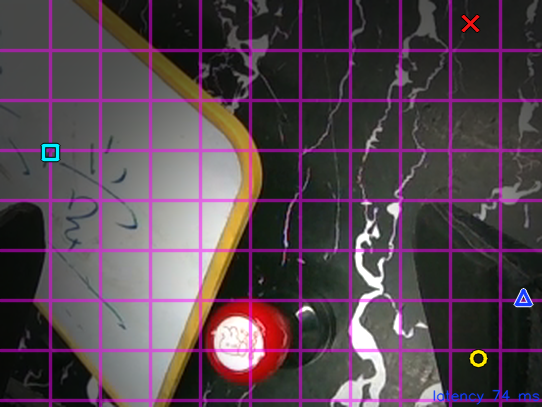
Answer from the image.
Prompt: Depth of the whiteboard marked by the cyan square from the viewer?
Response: Roughly 0.307 m from the viewpoint.

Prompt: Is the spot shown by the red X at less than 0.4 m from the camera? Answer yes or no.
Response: yes

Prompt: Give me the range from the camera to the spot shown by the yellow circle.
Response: Around 0.116 m.

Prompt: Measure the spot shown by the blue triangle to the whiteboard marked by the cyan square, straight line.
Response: About 0.256 m apart.

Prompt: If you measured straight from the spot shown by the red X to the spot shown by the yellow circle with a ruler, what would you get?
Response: 0.250 m or so.

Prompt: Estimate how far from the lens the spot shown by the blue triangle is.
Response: 0.097 m, roughly.

